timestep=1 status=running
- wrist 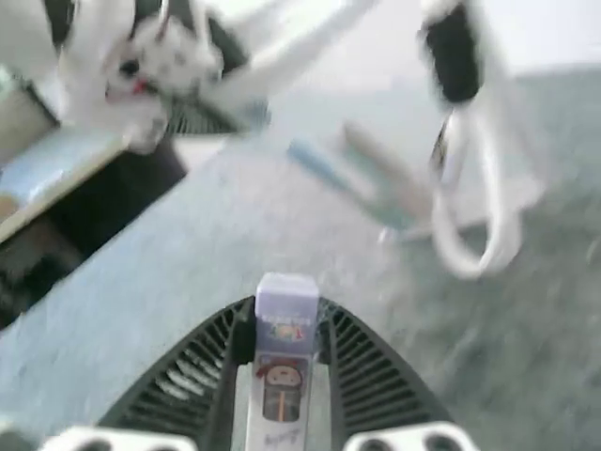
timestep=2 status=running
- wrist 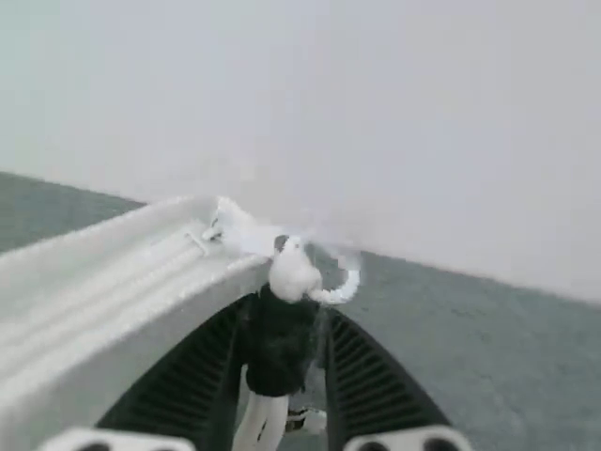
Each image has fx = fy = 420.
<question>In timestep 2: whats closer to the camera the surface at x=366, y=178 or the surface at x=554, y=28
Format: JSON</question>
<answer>{"answer": "surface at x=554, y=28"}</answer>
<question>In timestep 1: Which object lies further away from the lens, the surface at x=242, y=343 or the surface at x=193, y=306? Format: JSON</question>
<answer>{"answer": "surface at x=193, y=306"}</answer>
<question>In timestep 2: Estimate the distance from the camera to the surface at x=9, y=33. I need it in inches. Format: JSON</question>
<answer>{"answer_in": 13.5}</answer>
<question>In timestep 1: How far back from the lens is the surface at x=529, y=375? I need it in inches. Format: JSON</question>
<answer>{"answer_in": 8.6}</answer>
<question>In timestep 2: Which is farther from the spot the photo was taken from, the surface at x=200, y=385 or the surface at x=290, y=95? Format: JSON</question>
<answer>{"answer": "surface at x=290, y=95"}</answer>
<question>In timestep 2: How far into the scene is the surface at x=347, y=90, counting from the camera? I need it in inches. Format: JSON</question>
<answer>{"answer_in": 13.4}</answer>
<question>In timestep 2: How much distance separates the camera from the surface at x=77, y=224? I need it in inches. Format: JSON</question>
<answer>{"answer_in": 14.3}</answer>
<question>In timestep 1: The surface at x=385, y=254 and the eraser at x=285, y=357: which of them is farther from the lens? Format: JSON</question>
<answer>{"answer": "surface at x=385, y=254"}</answer>
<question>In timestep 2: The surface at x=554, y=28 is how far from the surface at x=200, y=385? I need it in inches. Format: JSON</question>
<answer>{"answer_in": 12.5}</answer>
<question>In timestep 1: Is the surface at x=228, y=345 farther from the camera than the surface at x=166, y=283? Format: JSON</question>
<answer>{"answer": false}</answer>
